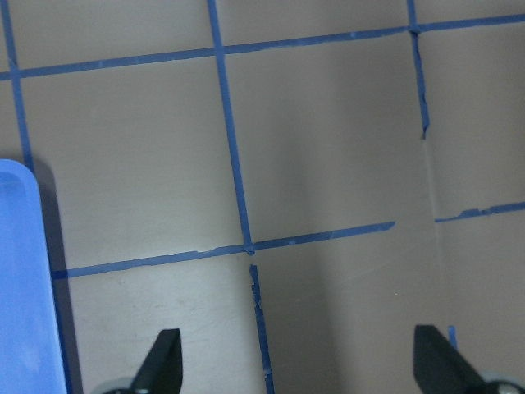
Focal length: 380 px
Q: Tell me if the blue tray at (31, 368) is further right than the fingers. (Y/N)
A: N.
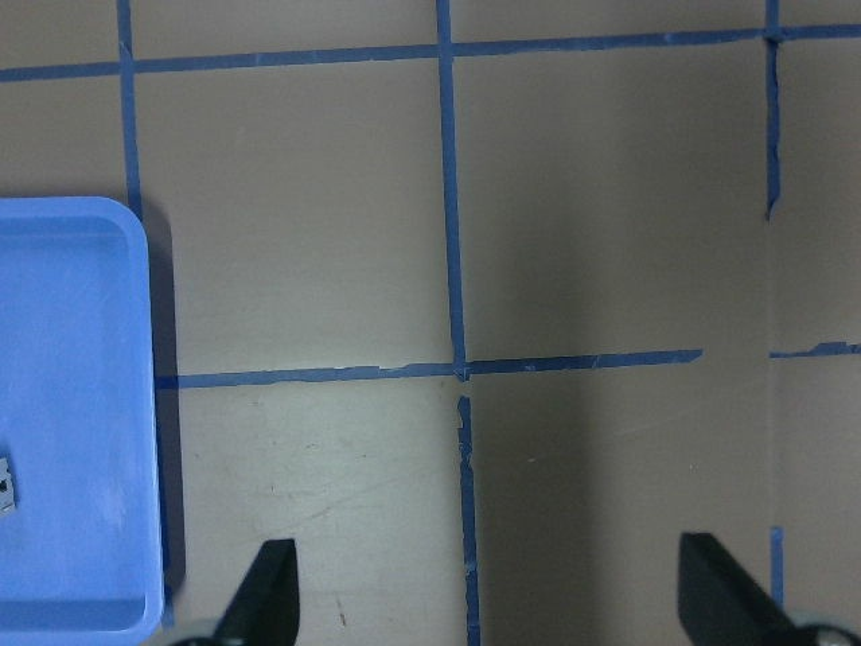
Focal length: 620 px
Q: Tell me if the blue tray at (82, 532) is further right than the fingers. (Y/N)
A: N.
